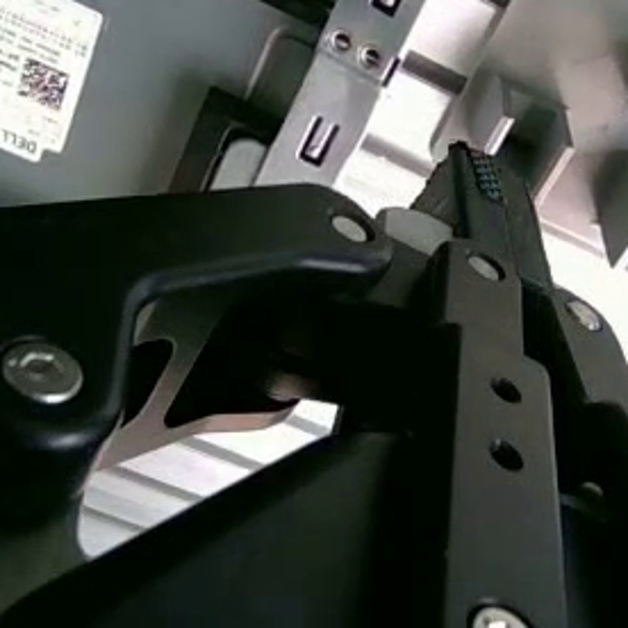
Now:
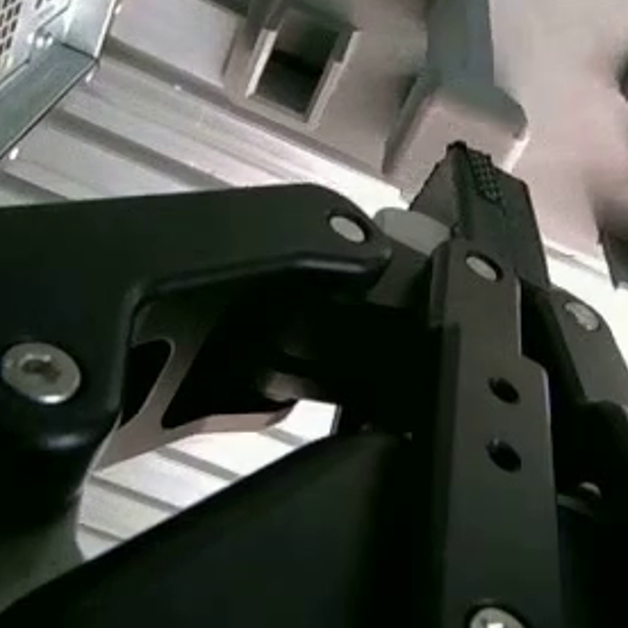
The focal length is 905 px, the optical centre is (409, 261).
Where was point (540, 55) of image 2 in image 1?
out of view
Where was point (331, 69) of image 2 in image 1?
[561, 153]
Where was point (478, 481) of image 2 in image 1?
on the gripper
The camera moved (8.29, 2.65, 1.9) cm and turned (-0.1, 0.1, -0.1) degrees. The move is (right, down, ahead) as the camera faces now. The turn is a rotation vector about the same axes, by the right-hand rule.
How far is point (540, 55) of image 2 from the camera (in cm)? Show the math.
In image 1: out of view, so can't triangulate
Depth by eye ≈ 34.6 cm
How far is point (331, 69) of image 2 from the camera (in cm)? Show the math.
In image 1: (561, 153)
Lens distortion: small
Corrected for the turn = (561, 153) rotated by (0.1, -0.1, 0.1) degrees = (560, 152)
Disparity in x = 560 - 331 = 229 px
Pixels from centre = 560 - 409 = 151 px
Depth = (focal length × move right - pixels from centre × move ahead) / disparity = (905 × 8.29 - 151 × 1.9) / 229 = (7502.45 - 286.9) / 229 = 7215.55 / 229 = 31.5 cm
